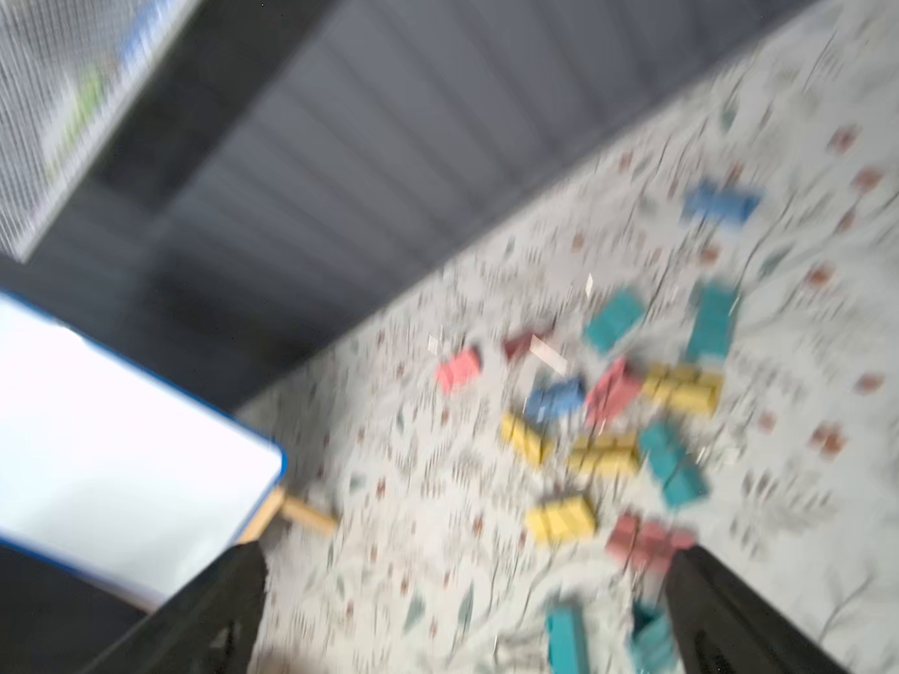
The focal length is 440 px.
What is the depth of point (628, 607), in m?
0.296
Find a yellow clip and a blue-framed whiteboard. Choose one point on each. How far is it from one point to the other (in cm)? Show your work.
Yellow clip: pixel (678, 387), depth ≈ 33.0 cm
Blue-framed whiteboard: pixel (48, 447), depth ≈ 41.1 cm
Gap across the image ≈ 55.5 cm
Depth gap = 41.1 − 33.0 = 8.1 cm
Distance = √(gap across the image² + depth gap²) = √(55.5² + 8.1²) = 56.1 cm
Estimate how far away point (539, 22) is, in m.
0.405
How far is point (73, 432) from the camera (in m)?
0.413
